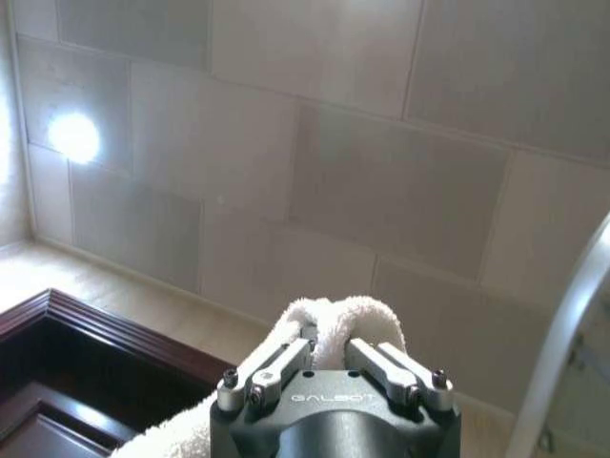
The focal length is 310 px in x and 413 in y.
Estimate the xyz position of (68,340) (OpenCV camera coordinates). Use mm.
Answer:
(-727, 243, 945)

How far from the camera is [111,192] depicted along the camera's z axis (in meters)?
1.168

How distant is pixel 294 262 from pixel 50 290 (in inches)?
31.77

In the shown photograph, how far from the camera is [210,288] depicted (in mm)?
1136

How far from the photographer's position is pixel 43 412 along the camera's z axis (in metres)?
0.843

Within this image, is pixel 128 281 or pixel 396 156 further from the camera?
pixel 128 281

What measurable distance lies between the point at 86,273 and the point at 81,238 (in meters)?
0.139

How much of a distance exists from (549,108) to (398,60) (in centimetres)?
38.4

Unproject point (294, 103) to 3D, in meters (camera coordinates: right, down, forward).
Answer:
(-0.035, -0.294, 0.933)

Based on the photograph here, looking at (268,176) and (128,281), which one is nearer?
(268,176)

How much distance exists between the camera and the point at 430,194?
2.904ft

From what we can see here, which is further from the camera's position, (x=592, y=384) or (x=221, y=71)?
(x=221, y=71)

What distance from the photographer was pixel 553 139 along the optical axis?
2.577 feet

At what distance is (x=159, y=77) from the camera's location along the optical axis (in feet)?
3.375

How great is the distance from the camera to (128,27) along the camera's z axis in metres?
1.023

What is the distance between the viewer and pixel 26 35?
1130 mm

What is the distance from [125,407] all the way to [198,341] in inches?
9.28
